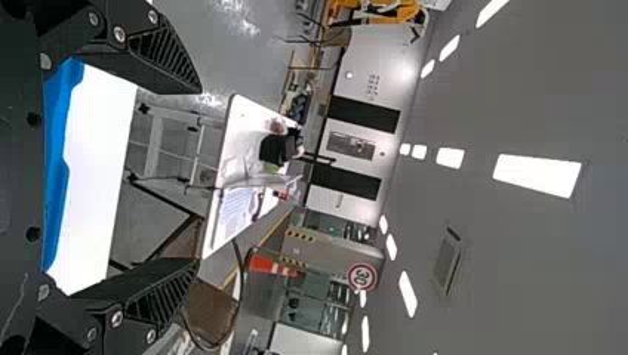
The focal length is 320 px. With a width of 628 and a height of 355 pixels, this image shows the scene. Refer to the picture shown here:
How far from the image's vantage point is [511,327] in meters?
2.533

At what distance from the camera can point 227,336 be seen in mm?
1653

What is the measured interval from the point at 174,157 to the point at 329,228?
26.612 feet

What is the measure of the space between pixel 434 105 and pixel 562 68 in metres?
4.440

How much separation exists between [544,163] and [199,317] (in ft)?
9.213

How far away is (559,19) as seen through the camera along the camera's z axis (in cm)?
304.4

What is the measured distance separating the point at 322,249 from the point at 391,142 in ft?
13.040

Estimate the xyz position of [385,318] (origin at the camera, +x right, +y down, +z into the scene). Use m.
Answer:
(1.404, 2.810, 6.277)

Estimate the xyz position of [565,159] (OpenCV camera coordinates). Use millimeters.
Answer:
(1916, -133, 2426)

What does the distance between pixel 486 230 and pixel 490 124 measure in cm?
138.5

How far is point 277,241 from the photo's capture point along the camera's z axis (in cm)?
758.1

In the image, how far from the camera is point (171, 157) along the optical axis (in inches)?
82.71

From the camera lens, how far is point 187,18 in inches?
75.18

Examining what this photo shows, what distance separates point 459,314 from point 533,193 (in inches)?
62.17

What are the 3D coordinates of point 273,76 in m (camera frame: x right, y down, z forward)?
(-0.492, -1.202, 3.829)

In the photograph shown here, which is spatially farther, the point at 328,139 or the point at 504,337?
the point at 328,139

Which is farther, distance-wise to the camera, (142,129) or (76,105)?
(142,129)

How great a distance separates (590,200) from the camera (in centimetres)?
208.1

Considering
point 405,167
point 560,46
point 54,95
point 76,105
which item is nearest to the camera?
point 54,95

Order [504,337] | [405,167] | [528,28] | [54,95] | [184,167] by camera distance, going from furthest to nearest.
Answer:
[405,167] > [528,28] > [504,337] > [184,167] > [54,95]

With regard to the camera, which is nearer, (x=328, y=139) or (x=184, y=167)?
(x=184, y=167)

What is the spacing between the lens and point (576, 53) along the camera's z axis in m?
2.633

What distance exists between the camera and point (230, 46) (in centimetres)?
256.6
